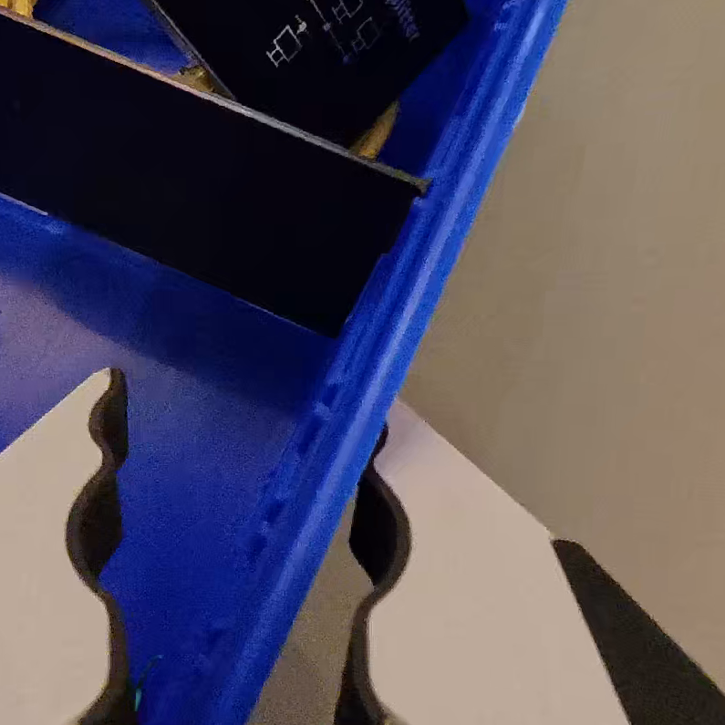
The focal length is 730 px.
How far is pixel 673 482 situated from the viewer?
218 millimetres

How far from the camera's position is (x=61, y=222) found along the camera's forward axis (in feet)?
0.687

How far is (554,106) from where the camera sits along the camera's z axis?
0.266 metres

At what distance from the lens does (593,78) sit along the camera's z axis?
27.3 centimetres

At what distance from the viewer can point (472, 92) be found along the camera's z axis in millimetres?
157
